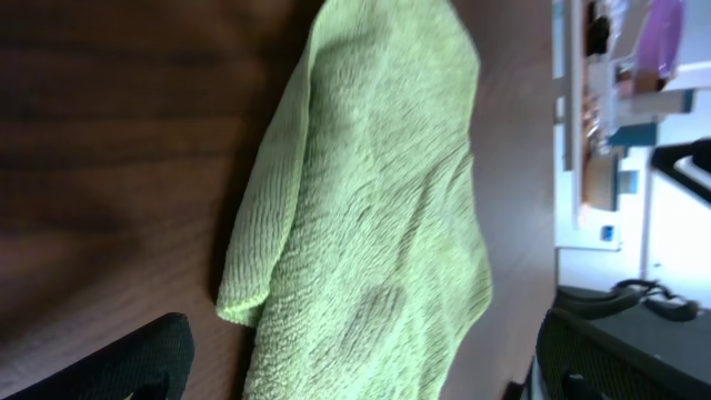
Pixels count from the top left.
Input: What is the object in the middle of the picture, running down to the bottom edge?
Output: It is a rumpled, pale green cloth.
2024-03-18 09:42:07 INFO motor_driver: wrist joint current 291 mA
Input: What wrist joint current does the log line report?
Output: 291 mA
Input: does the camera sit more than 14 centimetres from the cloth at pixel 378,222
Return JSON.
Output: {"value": true}
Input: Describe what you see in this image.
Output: A pale green cloth lies on a dark brown wooden surface between two black gripper fingers, with blurry clutter and a black cable in the background on the right.
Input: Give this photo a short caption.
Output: Green cloth on a brown wooden surface
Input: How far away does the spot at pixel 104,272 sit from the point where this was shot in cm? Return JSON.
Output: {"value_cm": 10.8}
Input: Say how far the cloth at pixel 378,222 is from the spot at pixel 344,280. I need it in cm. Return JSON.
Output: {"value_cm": 4.7}
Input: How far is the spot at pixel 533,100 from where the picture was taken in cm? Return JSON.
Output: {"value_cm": 54.6}
